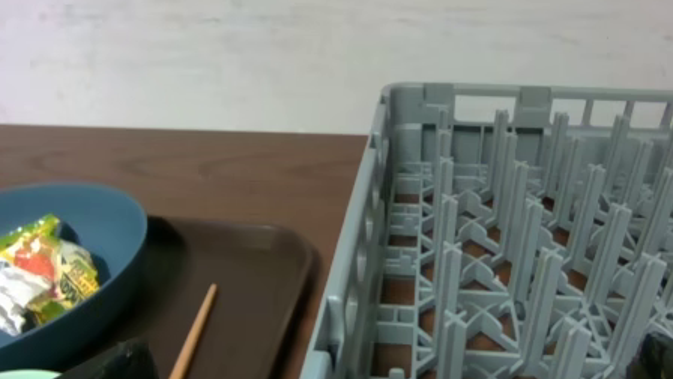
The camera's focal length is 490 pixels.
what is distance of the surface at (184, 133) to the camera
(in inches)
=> 24.9 in
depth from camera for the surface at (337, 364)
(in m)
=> 0.207 m
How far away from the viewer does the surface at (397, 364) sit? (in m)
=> 0.294 m
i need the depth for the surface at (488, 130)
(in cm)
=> 46.8 cm
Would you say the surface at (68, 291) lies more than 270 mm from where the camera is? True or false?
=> True
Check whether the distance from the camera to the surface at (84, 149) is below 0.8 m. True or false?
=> True
